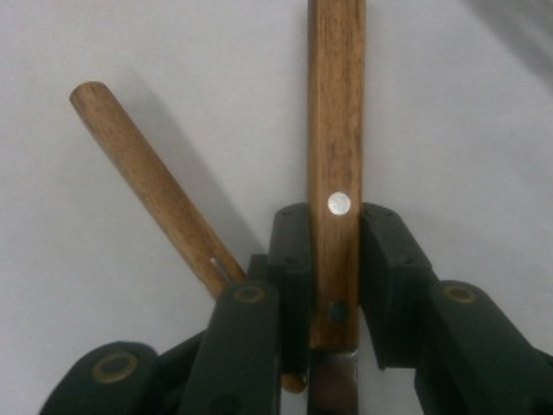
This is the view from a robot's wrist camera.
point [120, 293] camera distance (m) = 0.117
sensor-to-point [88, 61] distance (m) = 0.121
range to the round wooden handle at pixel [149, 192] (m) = 0.102
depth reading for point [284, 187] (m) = 0.114
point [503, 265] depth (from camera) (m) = 0.107
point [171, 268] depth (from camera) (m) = 0.116
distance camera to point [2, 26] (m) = 0.124
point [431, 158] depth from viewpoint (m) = 0.110
